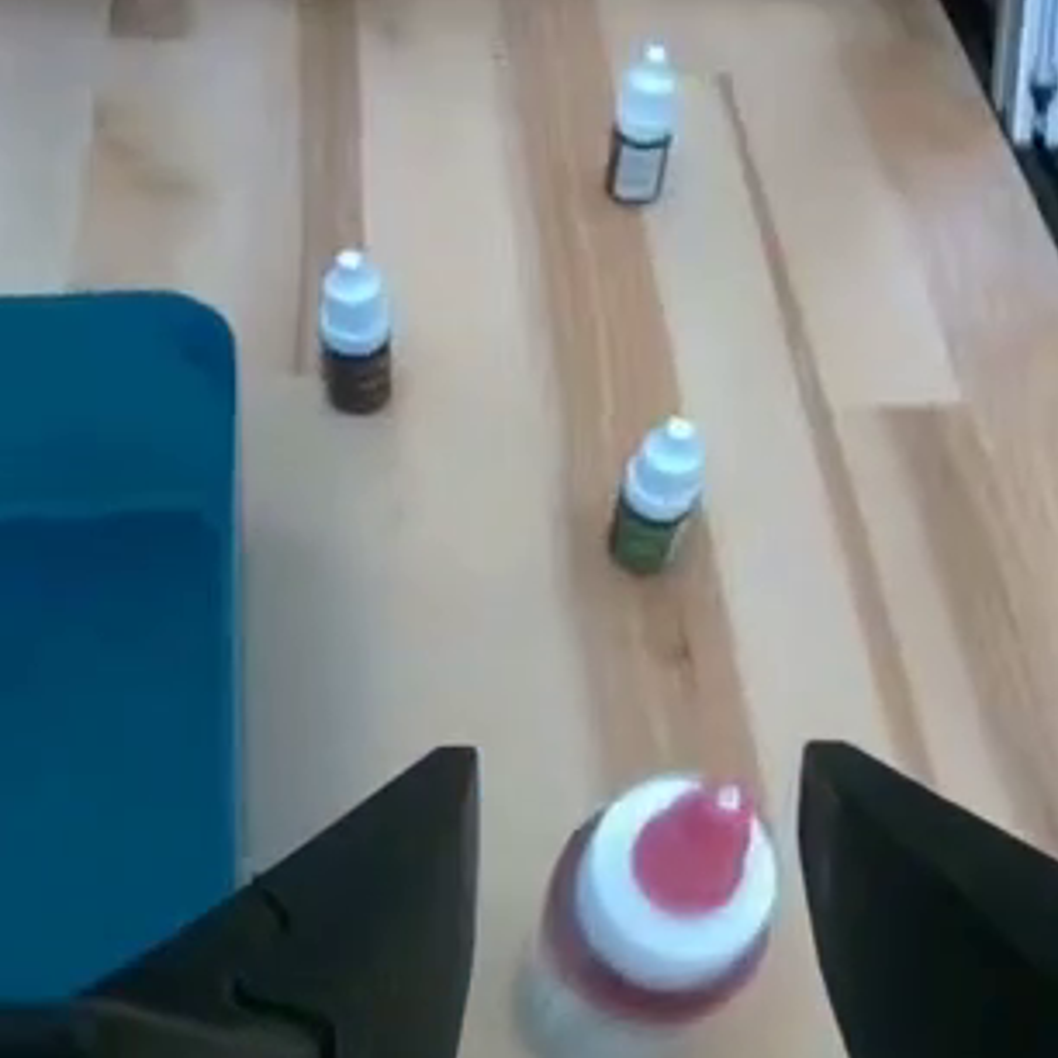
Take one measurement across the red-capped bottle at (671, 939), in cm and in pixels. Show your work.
True span ≈ 3.2 cm
Edges: (547, 903), (756, 964)
Span in the image = √((756 − 547)² + (964 − 903)²) = 218 px
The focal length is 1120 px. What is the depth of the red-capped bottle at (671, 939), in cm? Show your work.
Distance = focal length × true span / span in the image = 1120 × 3.2 / 218 = 16.4 cm
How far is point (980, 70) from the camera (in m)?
0.432
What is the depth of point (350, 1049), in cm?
6.3
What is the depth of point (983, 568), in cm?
30.9
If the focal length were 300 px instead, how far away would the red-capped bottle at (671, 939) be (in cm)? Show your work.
Distance = focal length × true span / span in the image = 300 × 3.2 / 218 = 4.4 cm
